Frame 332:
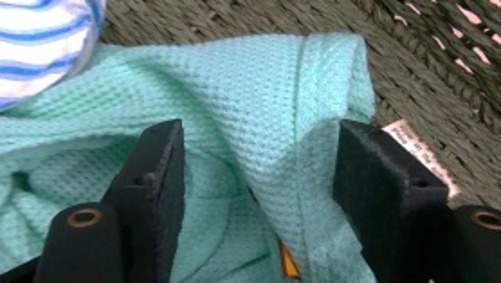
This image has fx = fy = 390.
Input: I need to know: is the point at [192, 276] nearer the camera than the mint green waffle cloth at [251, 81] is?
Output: no
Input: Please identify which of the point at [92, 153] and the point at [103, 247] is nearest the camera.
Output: the point at [103, 247]
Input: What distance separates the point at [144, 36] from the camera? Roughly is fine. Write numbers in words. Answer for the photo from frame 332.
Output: one hundred forty-nine millimetres
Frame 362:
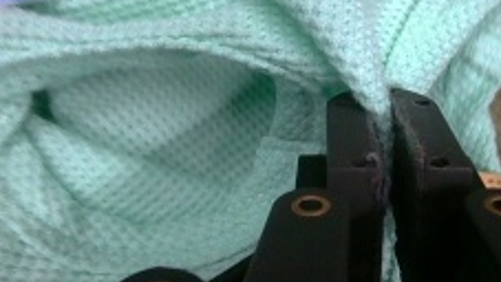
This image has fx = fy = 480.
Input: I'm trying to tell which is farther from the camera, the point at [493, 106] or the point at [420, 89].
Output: the point at [493, 106]
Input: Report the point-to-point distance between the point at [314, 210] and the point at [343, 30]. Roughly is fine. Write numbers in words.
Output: thirty-eight millimetres
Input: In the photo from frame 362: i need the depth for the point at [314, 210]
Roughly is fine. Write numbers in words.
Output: seventy-three millimetres
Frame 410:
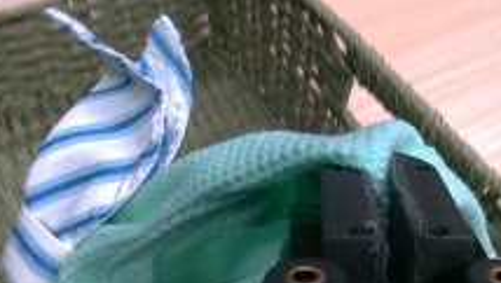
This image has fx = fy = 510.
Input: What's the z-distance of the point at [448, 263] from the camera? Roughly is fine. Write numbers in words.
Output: seventy-two millimetres
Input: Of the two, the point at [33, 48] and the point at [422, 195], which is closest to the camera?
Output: the point at [422, 195]
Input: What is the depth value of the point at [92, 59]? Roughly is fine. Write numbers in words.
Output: three hundred forty-four millimetres
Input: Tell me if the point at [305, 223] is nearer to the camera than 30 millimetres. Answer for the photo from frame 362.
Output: no
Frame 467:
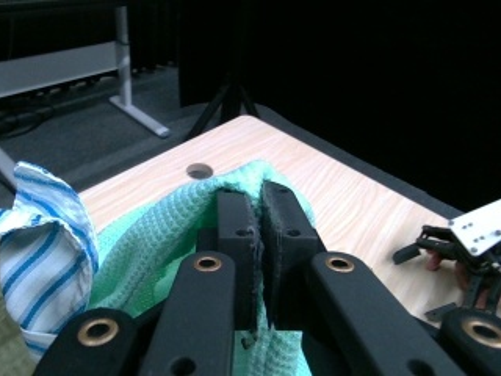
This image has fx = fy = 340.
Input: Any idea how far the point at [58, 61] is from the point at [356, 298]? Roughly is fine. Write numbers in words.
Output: one thousand nine hundred two millimetres
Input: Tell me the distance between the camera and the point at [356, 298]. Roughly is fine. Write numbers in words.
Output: sixty-two millimetres
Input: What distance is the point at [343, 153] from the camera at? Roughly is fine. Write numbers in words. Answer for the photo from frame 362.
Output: eighty millimetres
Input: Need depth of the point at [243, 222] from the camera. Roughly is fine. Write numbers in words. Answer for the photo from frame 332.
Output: one hundred thirty-four millimetres
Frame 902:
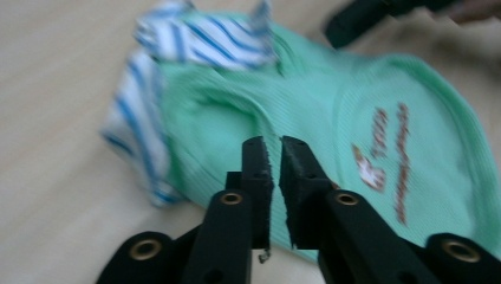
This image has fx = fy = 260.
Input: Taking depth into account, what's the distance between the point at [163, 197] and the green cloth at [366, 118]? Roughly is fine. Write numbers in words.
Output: one hundred forty-eight millimetres
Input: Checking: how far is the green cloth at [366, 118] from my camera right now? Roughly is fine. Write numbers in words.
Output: one hundred eighty-six millimetres
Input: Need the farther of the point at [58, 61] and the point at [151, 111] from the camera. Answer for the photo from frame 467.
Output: the point at [151, 111]
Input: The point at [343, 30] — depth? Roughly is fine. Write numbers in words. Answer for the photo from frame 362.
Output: ninety-one millimetres
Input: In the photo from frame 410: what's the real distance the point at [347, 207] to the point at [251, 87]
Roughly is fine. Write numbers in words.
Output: two hundred seventy-one millimetres
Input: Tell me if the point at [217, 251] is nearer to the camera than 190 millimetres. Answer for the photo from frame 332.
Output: yes
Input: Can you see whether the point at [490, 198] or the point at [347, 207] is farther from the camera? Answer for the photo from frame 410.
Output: the point at [490, 198]
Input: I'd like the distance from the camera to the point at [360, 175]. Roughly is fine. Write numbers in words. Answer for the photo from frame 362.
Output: seventy-six millimetres
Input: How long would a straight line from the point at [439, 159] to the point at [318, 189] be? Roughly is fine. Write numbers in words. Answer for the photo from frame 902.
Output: one hundred sixty millimetres
